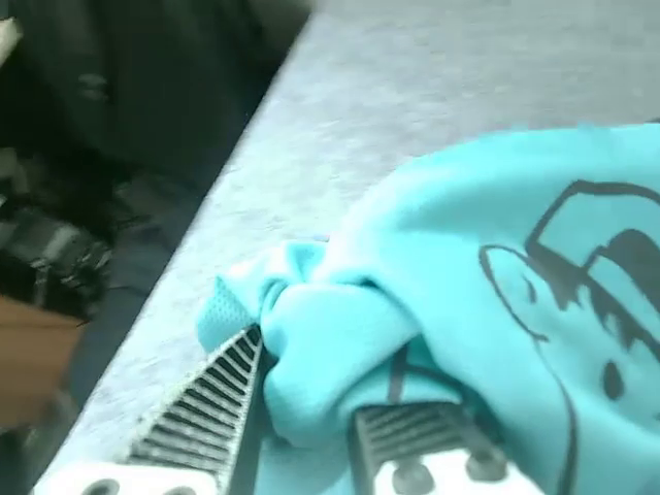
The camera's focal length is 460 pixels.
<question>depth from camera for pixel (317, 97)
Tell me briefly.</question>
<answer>40.8 cm.</answer>
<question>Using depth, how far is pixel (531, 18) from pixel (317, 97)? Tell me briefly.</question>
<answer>About 17.7 cm apart.</answer>
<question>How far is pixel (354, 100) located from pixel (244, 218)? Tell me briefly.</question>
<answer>Straight line: 13.4 cm.</answer>
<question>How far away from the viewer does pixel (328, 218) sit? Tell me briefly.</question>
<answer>It's 35.6 cm away.</answer>
